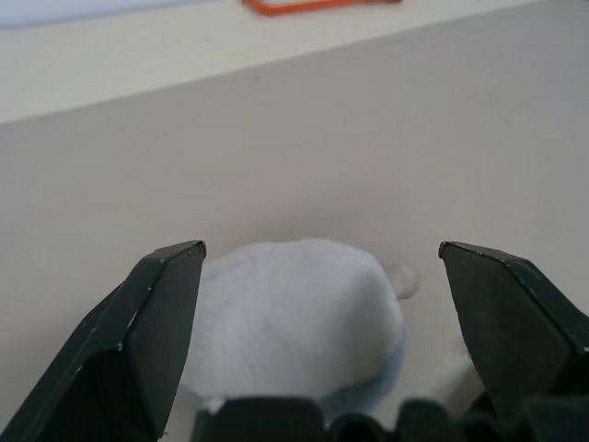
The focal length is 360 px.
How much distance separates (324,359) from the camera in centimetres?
10.2

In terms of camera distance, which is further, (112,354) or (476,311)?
(476,311)

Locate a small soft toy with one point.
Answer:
(294,313)

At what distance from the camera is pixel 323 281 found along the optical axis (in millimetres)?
116

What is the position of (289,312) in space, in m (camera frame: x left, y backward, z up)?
(0.002, -0.110, -0.027)

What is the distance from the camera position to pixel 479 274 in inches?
3.27

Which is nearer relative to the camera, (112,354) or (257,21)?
(112,354)

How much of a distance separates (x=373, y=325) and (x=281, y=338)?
2.8cm

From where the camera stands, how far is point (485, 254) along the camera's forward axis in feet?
0.269

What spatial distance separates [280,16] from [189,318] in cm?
43.4

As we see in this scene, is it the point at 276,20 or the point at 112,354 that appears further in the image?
the point at 276,20

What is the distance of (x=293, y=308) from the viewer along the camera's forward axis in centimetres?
11.0

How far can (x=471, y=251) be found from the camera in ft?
0.290

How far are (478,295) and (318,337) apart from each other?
4.5cm

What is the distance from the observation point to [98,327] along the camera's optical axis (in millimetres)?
61

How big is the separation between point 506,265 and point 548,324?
0.051ft

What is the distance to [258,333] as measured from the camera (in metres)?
0.106

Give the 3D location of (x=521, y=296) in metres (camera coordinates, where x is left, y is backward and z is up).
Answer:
(-0.043, -0.069, -0.014)
